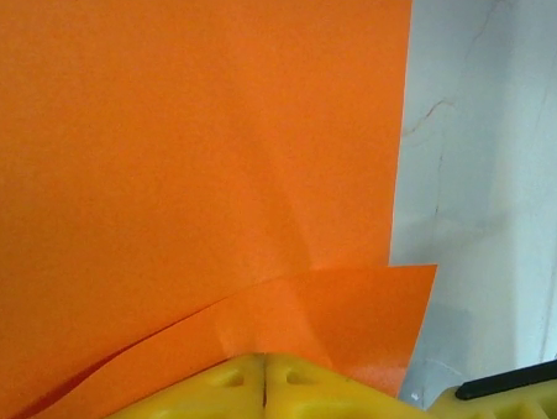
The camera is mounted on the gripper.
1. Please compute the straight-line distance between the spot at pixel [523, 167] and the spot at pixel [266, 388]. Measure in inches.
8.5 inches.
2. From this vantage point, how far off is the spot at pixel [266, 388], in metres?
0.076 metres.
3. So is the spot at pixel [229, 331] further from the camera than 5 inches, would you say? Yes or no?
No.
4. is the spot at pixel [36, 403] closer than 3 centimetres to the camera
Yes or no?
No.
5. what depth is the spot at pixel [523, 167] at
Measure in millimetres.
247 millimetres.
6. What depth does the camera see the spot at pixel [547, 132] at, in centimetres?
27.9 centimetres.
